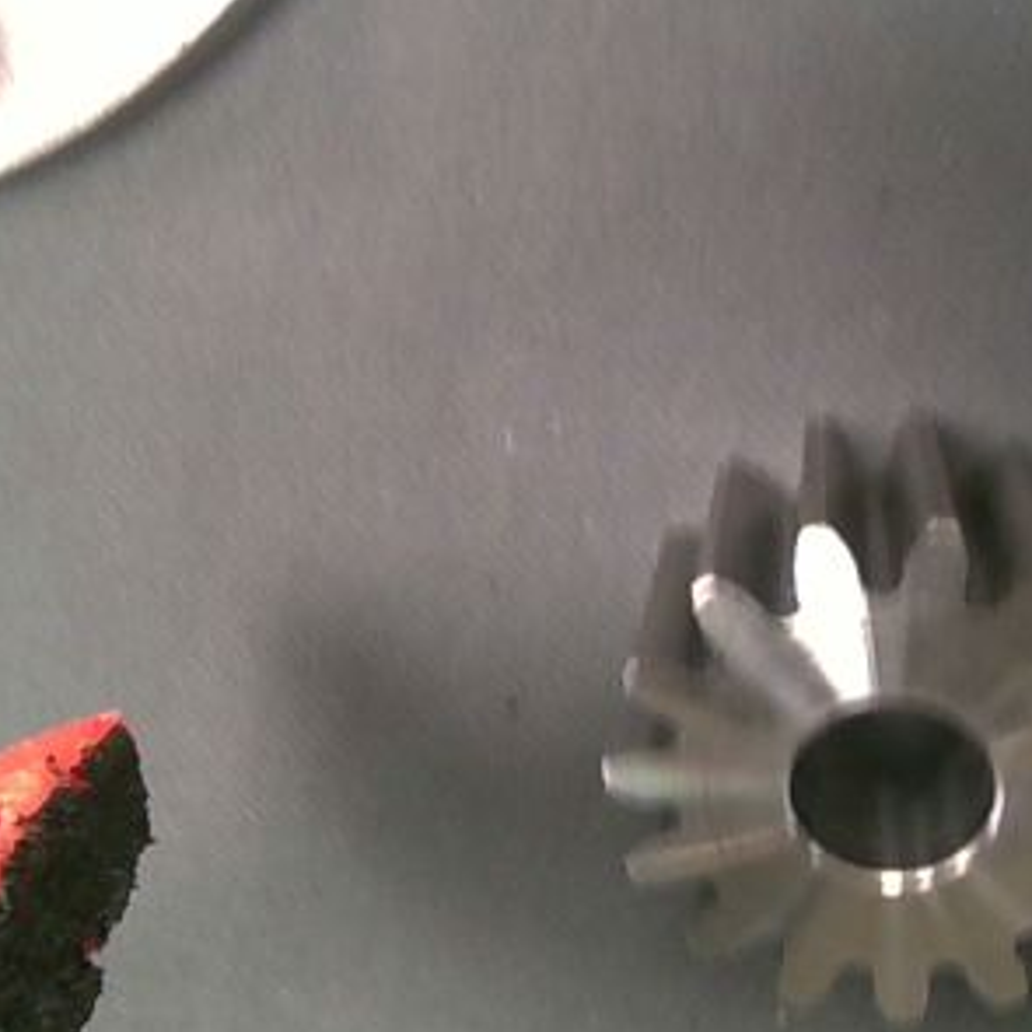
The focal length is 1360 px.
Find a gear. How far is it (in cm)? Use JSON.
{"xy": [893, 767], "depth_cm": 10.6}
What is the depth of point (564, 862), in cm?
13.0
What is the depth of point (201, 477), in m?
0.12
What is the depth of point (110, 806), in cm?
9.1
